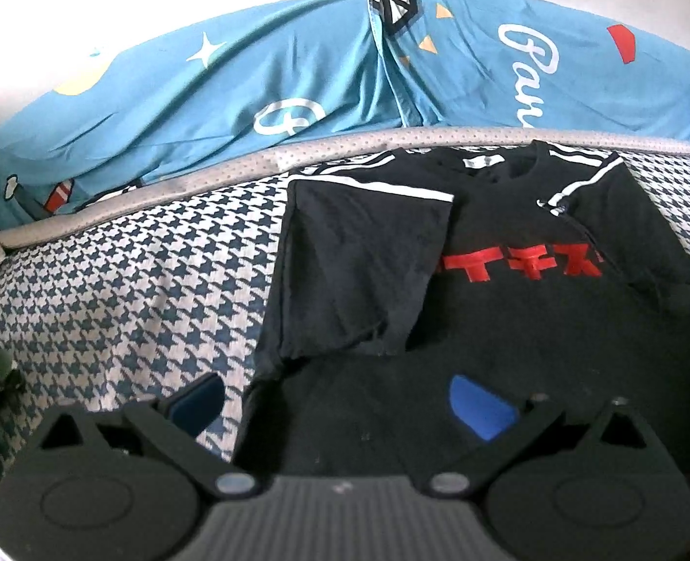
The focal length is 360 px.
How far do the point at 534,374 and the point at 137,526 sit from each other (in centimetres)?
21.2

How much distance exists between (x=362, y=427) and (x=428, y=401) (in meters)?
0.040

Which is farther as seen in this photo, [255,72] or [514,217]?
[255,72]

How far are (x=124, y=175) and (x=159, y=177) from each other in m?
0.052

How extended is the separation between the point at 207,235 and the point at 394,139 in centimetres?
21.0

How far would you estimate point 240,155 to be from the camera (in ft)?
1.214

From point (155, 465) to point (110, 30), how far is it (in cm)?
53.0

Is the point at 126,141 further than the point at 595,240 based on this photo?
Yes

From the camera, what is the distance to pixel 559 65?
324 millimetres

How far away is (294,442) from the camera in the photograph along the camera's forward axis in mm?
187

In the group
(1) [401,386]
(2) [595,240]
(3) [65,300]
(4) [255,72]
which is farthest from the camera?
(4) [255,72]

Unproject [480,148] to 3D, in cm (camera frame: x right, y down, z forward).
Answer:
(14.8, -14.4, 35.9)

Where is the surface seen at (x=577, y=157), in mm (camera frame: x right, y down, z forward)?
(251, -135, 317)

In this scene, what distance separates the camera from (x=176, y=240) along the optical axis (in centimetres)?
31.4

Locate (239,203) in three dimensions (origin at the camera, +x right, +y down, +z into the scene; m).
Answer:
(-0.102, -0.075, 0.335)

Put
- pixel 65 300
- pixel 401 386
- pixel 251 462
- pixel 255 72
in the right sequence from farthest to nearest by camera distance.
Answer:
1. pixel 255 72
2. pixel 65 300
3. pixel 401 386
4. pixel 251 462

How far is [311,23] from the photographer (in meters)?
0.308

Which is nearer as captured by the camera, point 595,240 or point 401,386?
point 401,386

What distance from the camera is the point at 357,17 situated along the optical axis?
306mm

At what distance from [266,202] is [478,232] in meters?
0.191

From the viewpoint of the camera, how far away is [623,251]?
0.771 ft

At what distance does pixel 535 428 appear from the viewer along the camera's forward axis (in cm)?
7.2

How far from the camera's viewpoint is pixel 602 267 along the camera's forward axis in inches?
9.20
